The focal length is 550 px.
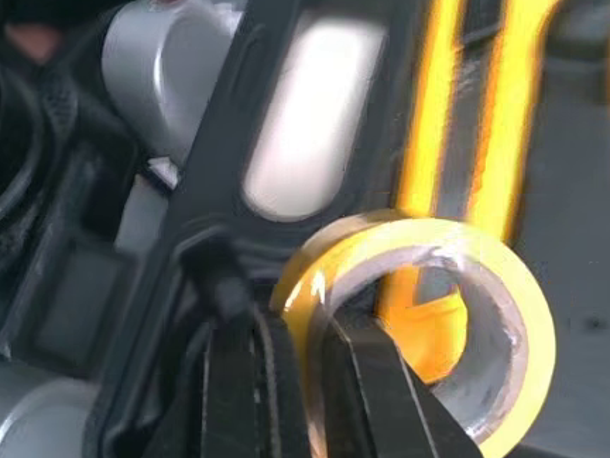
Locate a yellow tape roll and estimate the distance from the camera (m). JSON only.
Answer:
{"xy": [507, 348], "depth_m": 0.095}

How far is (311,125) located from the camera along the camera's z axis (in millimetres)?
162

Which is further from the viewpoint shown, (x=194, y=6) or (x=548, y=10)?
(x=194, y=6)

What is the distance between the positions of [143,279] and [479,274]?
0.07 m

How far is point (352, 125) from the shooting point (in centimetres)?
16.1

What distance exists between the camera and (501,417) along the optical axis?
93 mm

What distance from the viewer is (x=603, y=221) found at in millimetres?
136

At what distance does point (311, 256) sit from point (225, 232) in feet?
0.16

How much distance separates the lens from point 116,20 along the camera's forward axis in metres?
0.32

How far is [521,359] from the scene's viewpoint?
0.306 ft

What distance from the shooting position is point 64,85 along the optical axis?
258mm

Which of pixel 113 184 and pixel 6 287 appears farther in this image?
pixel 113 184

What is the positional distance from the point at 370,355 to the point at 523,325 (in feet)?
0.10

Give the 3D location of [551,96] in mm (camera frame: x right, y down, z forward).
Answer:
(63, -33, 150)

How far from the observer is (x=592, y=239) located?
134mm

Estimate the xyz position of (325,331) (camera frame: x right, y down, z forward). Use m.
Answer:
(0.003, 0.017, 0.090)

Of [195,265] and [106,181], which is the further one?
[106,181]

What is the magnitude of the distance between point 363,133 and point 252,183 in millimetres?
32
